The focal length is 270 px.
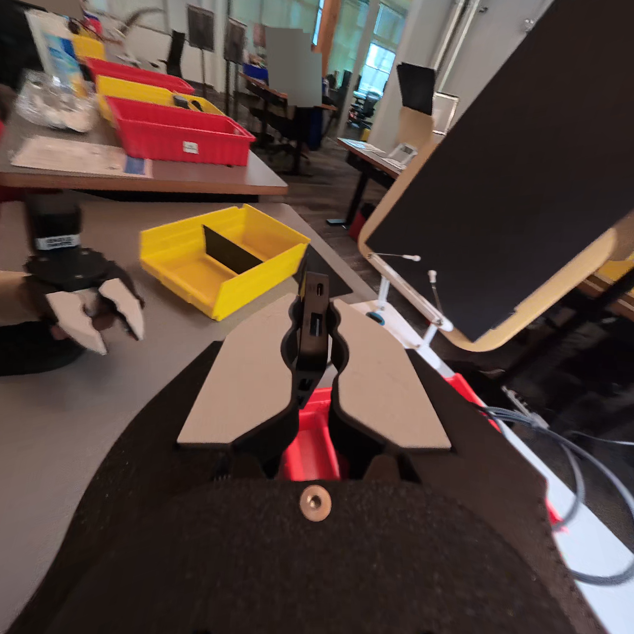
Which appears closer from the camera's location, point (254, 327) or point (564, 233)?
point (254, 327)

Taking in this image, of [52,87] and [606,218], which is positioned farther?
[52,87]

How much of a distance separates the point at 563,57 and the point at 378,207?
0.31 metres

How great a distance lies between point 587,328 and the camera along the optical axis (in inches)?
95.02

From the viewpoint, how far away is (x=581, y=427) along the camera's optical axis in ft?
5.06

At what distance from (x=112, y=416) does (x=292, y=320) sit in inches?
15.52

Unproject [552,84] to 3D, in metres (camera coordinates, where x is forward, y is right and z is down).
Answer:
(0.377, 0.333, -0.330)

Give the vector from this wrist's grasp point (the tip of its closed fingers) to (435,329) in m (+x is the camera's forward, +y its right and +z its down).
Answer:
(0.366, 0.227, 0.031)

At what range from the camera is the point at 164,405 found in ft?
0.23

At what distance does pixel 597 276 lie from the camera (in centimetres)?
124.0

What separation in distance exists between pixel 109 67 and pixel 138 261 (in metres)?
1.44

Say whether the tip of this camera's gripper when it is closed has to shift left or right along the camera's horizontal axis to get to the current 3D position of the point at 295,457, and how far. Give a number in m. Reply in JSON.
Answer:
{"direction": "left", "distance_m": 0.026}

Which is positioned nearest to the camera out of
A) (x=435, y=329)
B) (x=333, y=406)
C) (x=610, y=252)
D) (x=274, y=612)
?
(x=274, y=612)

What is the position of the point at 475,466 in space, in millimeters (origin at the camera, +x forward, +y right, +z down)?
(60, 36, 34)

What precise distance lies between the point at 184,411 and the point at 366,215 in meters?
2.48

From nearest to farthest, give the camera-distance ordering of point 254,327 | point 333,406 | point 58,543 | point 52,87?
point 333,406, point 254,327, point 58,543, point 52,87

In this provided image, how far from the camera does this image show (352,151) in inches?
82.59

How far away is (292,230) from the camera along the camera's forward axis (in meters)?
0.66

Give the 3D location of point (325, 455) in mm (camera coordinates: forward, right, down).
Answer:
(395, 12, 206)

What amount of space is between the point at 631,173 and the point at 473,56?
17.614 feet

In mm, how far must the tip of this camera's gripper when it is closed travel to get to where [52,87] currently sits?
1304

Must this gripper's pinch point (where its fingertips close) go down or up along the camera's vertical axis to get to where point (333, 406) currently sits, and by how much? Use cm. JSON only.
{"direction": "down", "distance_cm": 3.3}

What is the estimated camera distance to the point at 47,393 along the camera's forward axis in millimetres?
363

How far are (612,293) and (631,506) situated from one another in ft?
3.27

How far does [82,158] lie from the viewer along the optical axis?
736 mm

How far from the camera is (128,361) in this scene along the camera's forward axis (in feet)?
1.39
